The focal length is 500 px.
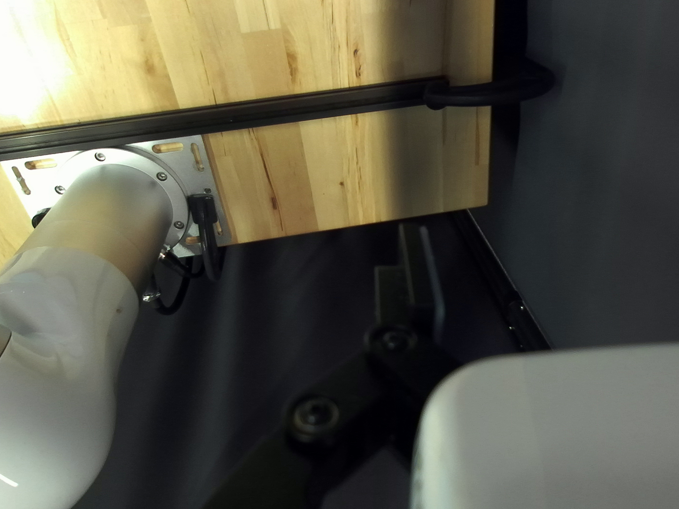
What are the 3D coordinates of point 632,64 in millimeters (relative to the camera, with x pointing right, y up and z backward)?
(228, 148, -378)

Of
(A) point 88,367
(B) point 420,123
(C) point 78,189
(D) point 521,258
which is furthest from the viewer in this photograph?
(D) point 521,258

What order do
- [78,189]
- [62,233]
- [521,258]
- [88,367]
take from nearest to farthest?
[88,367], [62,233], [78,189], [521,258]

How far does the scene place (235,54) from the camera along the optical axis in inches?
17.57

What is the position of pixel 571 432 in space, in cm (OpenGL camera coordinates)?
(3.1, -2.4, -6.5)

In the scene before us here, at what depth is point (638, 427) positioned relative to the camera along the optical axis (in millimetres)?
65

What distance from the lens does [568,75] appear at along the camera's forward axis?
464mm

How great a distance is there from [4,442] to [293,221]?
1.087ft

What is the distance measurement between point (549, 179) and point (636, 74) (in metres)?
0.173

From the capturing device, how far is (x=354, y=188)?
1.723ft

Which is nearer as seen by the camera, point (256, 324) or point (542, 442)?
point (542, 442)

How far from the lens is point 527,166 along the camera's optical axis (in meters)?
0.582

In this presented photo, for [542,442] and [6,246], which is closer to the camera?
[542,442]

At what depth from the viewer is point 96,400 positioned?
0.296 metres

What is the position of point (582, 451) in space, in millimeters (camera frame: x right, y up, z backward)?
(31, -25, -63)

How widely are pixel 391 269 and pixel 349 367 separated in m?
0.037

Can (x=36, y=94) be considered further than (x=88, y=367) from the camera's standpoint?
Yes

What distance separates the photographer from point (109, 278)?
1.174 feet

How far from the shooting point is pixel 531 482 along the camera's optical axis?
6.1cm

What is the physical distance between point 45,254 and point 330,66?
0.915 feet

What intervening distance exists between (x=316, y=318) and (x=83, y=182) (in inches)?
14.91

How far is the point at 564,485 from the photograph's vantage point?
6.0cm
